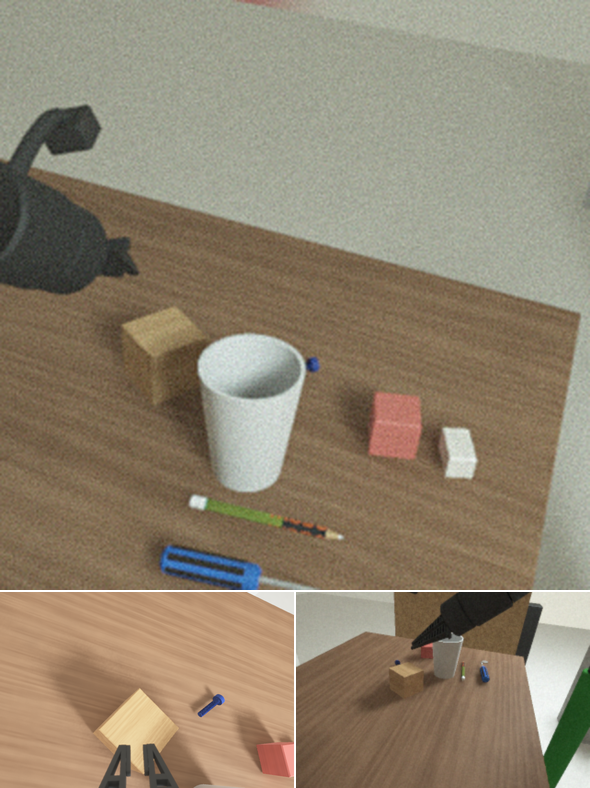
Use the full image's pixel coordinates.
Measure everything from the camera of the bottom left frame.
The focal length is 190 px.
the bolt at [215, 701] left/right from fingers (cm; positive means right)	11.6
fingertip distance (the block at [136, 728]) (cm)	7.2
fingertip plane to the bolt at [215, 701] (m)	0.143
